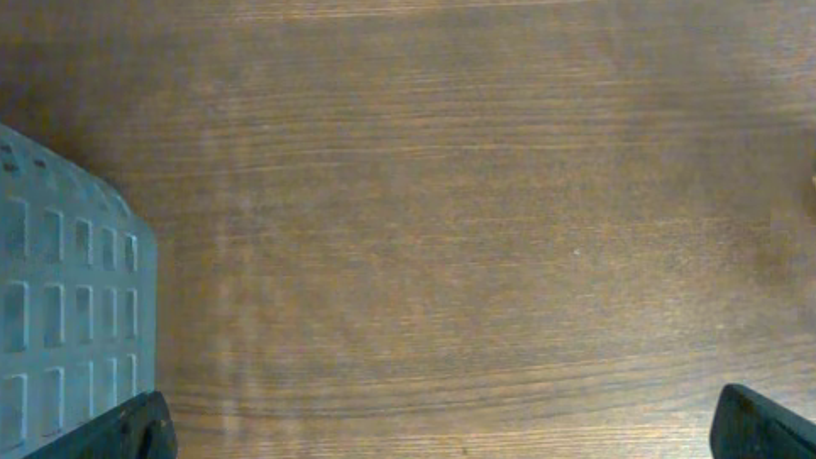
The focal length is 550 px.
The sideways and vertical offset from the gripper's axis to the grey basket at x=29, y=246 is 16.9 cm to the left and 3.3 cm down.
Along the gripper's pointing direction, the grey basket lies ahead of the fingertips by 12.3 cm.
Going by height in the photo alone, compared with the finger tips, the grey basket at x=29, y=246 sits higher.
